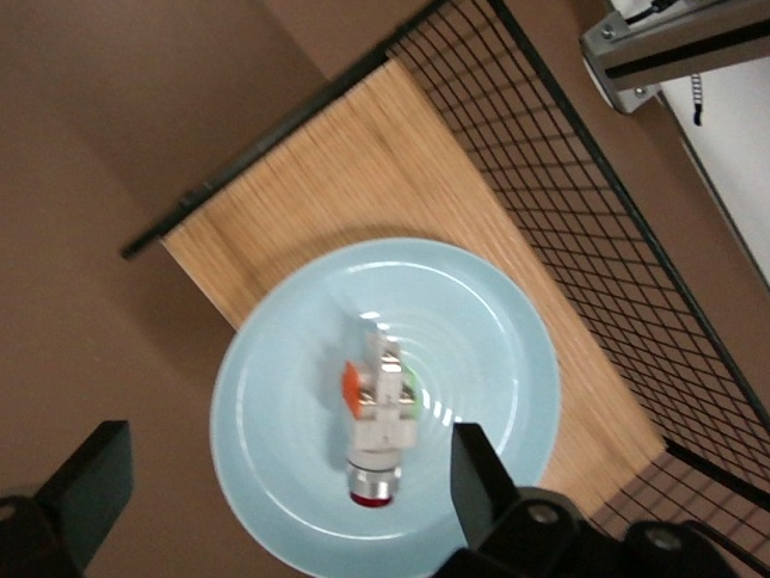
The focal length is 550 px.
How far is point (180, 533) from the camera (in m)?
0.447
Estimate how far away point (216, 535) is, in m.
0.453
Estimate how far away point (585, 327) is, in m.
0.315
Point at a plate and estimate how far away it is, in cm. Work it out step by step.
Location: (471, 335)
Edges: (244, 526), (516, 288)
Span in pixels = √((516 − 244)² + (526 − 288)²) = 361 px
Actual span ≈ 18.4 cm
Distance = focal length × actual span ÷ span in pixels = 550 × 18.4 ÷ 361 = 28.0 cm
